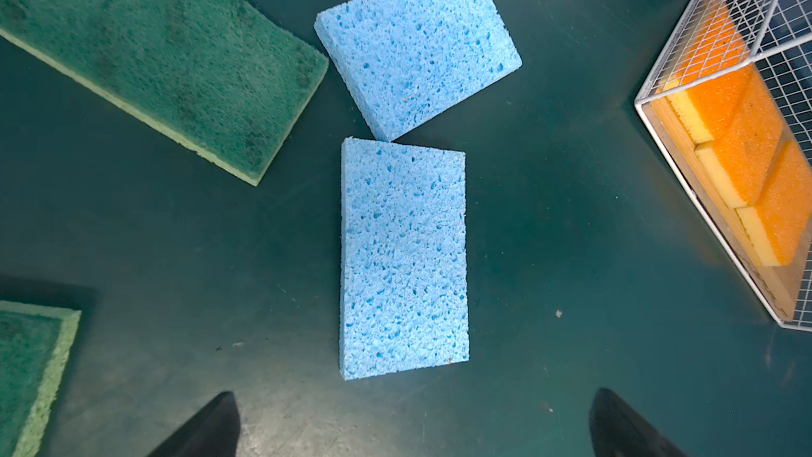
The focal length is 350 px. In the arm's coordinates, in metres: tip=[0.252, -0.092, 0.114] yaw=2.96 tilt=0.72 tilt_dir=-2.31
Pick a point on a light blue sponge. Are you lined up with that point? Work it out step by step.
Light blue sponge: pixel (404, 257)
Spot straight below the gripper: (336, 315)
Offset right in the picture ≈ 0.036 m
Offset up in the picture ≈ 0.027 m
Picture right, in the arm's axes = (cos(yaw), sin(yaw)) = (cos(2.96), sin(2.96)) = (-0.984, 0.181)
Picture up, in the arm's axes = (-sin(yaw), cos(yaw)) = (-0.181, -0.984)
Move = offset right * picture right + offset up * picture up = 0.036 * (-0.984, 0.181) + 0.027 * (-0.181, -0.984) = (-0.040, -0.020) m
Target = tip + move = (0.252, -0.092) + (-0.040, -0.020) = (0.212, -0.112) m
Length of the move = sqrt((-0.040)^2 + (-0.020)^2) = 0.045 m
Lined up (within 0.02 m)? 0.045 >= 0.02, so no
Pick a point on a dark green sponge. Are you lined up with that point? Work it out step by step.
Dark green sponge: pixel (147, 31)
Spot straight below the gripper: (336, 315)
Offset right in the picture ≈ -0.090 m
Offset up in the picture ≈ 0.124 m
Picture right, in the arm's axes = (cos(yaw), sin(yaw)) = (cos(2.96), sin(2.96)) = (-0.984, 0.181)
Picture up, in the arm's axes = (-sin(yaw), cos(yaw)) = (-0.181, -0.984)
Move = offset right * picture right + offset up * picture up = -0.090 * (-0.984, 0.181) + 0.124 * (-0.181, -0.984) = (0.066, -0.138) m
Target = tip + move = (0.252, -0.092) + (0.066, -0.138) = (0.318, -0.230) m
Length of the move = sqrt(0.066^2 + (-0.138)^2) = 0.153 m
Lined up (within 0.02 m)? 0.153 >= 0.02, so no
